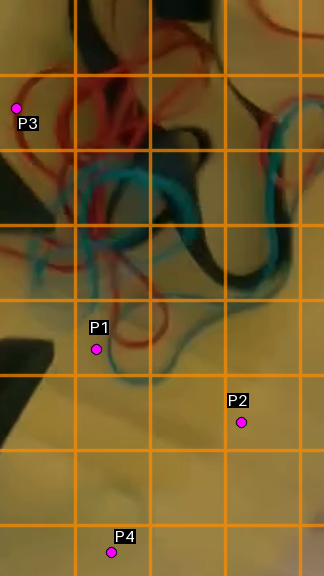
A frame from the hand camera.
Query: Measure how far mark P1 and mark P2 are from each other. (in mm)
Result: 78mm
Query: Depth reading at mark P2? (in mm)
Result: 244mm
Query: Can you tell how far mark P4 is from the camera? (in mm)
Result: 255mm
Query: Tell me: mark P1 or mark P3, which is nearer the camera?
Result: Mark P3
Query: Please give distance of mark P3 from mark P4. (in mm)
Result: 213mm
